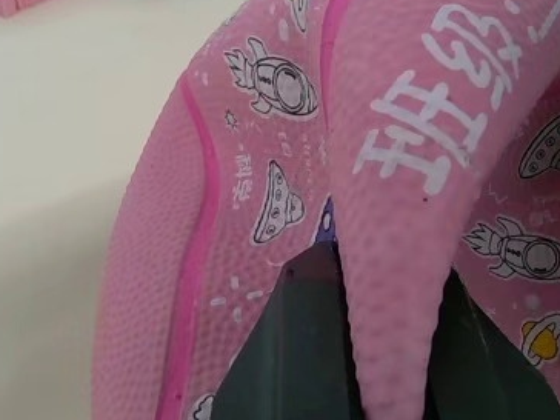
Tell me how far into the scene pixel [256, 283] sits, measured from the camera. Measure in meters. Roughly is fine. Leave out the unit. 0.11
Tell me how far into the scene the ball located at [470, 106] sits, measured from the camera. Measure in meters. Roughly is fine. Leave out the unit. 0.07
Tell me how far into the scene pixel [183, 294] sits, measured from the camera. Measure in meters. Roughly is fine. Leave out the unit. 0.11
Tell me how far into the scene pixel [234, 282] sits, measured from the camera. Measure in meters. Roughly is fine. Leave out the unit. 0.11
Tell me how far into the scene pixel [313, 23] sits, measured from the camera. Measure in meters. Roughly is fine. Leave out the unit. 0.10
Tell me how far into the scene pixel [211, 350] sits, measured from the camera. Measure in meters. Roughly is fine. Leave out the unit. 0.11
